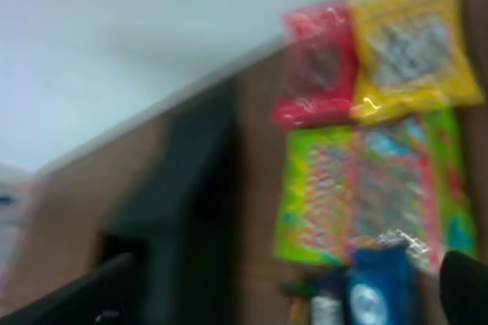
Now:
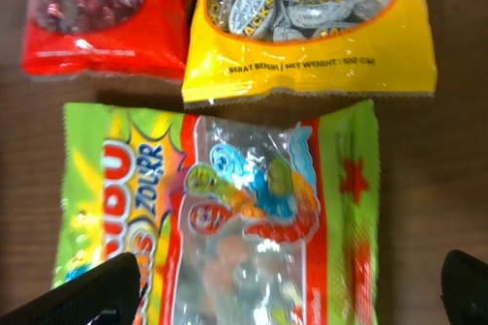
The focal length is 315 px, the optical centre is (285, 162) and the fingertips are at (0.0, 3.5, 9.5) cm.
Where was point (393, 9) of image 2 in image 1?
[448, 64]
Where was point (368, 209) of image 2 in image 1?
[452, 147]
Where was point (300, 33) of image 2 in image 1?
[406, 79]
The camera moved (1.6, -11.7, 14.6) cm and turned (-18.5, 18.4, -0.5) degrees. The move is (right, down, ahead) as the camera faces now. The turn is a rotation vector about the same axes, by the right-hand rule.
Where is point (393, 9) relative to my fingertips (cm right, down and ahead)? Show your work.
Match in image 1: (448, 64)
Lens distortion: small
With the camera's turn undone = (448, 64) rotated by (18.5, -18.4, 0.5) degrees = (351, -44)
Shift in y = -44 - 9 = -53 px
Pixels from centre = -44 - 162 = -206 px
Depth = (focal length * move down - pixels from centre * move ahead) / shift = (315 * (-11.7) - (-206) * 14.6) / (-53) = (-3685.5 - (-3007.6)) / (-53) = -677.9 / (-53) = 12.8 cm
Right of the camera = (x - centre x) * depth / focal length = (393 - 285) * 12.8 / 315 = 4.4 cm
Down from the camera = (y - centre y) * depth / focal length = (9 - 162) * 12.8 / 315 = -6.2 cm
From the fingertips = (right, down, depth) - fingertips = (4.4, -6.2, 12.8) - (0.0, 3.5, 9.5) = (4.4, -9.7, 3.3) cm
Between the fingers? no
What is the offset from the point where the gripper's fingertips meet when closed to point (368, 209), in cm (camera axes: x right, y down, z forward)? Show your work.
Match in image 1: (452, 147)
Lens distortion: small
With the camera's turn undone = (452, 147) rotated by (18.5, -18.4, 0.5) degrees = (344, 48)
Shift in y = 48 - 209 = -161 px
Pixels from centre = 48 - 162 = -114 px
Depth = (focal length * move down - pixels from centre * move ahead) / shift = (315 * (-11.7) - (-114) * 14.6) / (-161) = (-3685.5 - (-1664.4)) / (-161) = -2021.1 / (-161) = 12.6 cm
Right of the camera = (x - centre x) * depth / focal length = (368 - 285) * 12.6 / 315 = 3.3 cm
Down from the camera = (y - centre y) * depth / focal length = (209 - 162) * 12.6 / 315 = 1.9 cm
From the fingertips = (right, down, depth) - fingertips = (3.3, 1.9, 12.6) - (0.0, 3.5, 9.5) = (3.3, -1.6, 3.1) cm
Between the fingers? no
